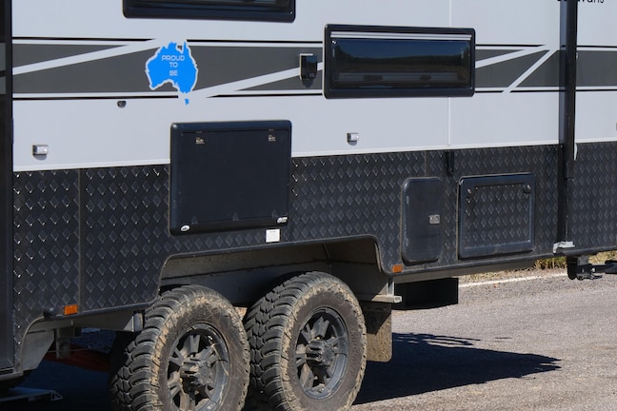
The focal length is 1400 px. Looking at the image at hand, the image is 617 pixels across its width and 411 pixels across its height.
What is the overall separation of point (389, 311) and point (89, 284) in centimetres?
249

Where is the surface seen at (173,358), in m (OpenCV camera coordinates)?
(-0.70, 0.80, 7.29)

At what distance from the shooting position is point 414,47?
27.2 ft

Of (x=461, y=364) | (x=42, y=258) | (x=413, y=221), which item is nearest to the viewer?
(x=42, y=258)

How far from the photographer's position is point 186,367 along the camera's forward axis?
24.1 feet

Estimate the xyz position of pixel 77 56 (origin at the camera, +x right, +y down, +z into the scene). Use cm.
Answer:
(-110, -71, 671)

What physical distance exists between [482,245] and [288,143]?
1.74 meters

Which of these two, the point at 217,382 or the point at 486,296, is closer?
the point at 217,382

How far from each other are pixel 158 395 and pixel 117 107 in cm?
148

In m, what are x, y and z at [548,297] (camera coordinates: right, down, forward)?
(2.36, 0.90, 13.66)

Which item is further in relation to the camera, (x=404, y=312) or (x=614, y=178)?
(x=404, y=312)

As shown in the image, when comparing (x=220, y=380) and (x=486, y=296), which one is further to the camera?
(x=486, y=296)

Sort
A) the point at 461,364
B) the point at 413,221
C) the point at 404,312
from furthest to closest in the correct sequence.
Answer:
the point at 404,312, the point at 461,364, the point at 413,221

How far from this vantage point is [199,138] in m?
7.17

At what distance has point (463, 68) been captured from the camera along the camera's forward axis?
8.56 meters

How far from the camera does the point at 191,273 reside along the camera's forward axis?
7.65 m

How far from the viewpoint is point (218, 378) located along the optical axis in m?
7.51

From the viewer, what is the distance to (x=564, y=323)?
477 inches

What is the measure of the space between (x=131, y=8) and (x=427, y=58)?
215 cm

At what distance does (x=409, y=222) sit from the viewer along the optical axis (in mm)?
8246

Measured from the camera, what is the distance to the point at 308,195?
7.72 metres

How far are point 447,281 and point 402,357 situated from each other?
166 cm

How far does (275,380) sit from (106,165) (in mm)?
1663
